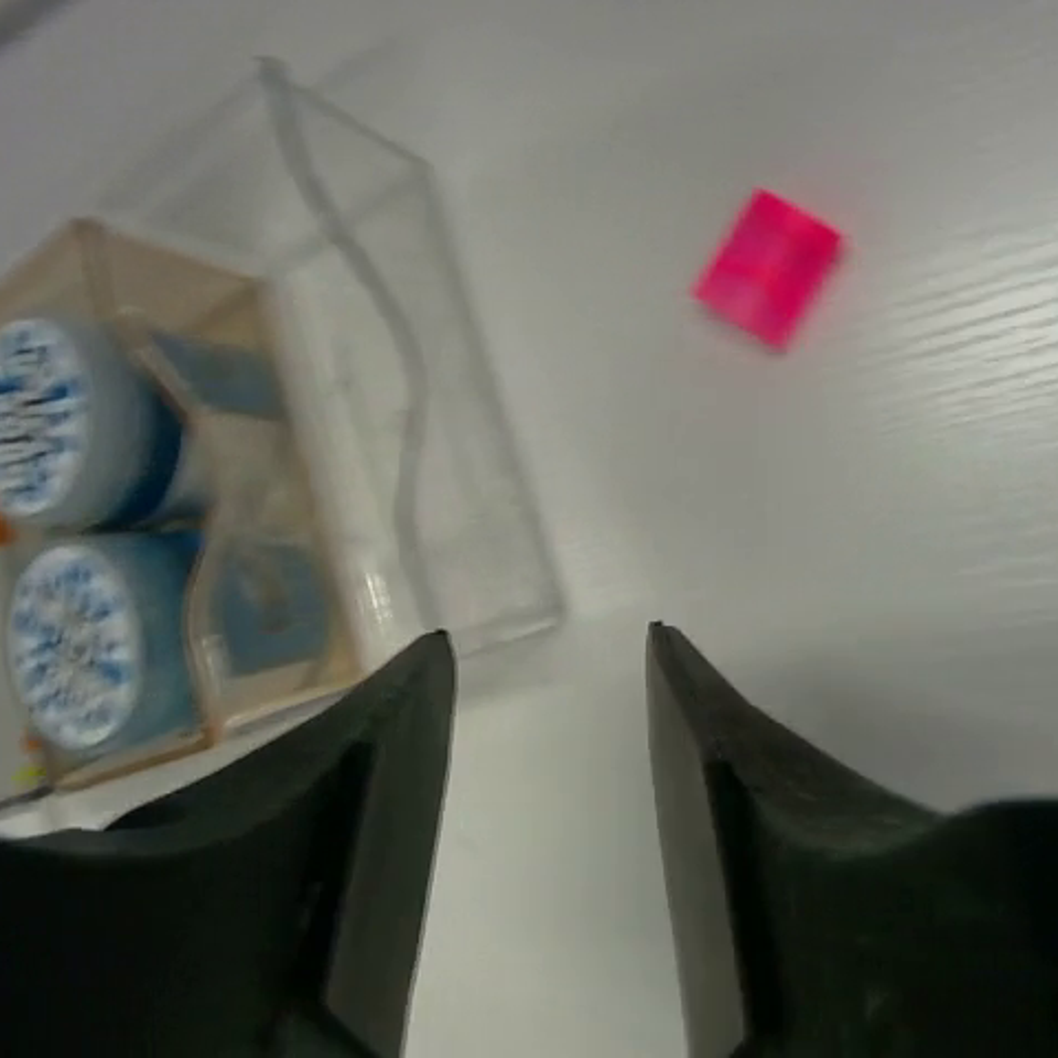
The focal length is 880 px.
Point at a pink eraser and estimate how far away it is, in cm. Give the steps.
Pixel: (768, 267)
Edges: (733, 327), (804, 210)
Apparent span = sqrt((804 - 733)^2 + (327 - 210)^2) = 137 px
Real span: about 3.2 cm
Distance from the camera = focal length * real span / apparent span = 880 * 3.2 / 137 = 20.6 cm
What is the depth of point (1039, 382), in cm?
19.4
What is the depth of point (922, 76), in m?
0.202
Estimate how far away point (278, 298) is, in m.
0.298
